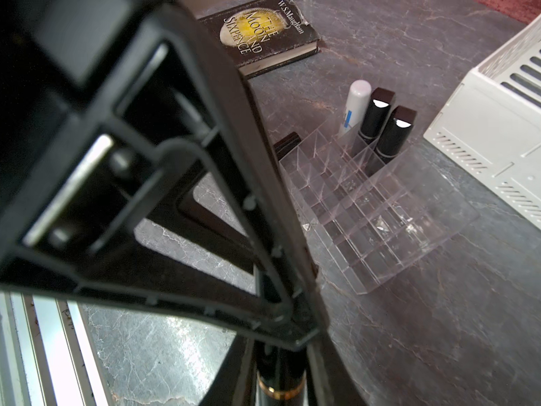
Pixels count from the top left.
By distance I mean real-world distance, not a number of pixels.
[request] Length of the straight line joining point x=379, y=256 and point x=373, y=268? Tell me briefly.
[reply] It's about 1.4 centimeters.
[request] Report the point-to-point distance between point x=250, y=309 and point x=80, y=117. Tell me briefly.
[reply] Estimated: 5.6 centimeters.
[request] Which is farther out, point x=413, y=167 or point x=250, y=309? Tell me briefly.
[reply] Point x=413, y=167, it's more distant.
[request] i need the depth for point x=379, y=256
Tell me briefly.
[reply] About 23.3 centimeters.
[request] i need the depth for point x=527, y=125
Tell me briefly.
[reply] 18.7 centimeters from the camera.
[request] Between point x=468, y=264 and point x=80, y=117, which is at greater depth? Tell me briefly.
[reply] Point x=468, y=264 is further.
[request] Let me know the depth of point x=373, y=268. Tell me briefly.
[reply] Estimated at 22.9 centimeters.
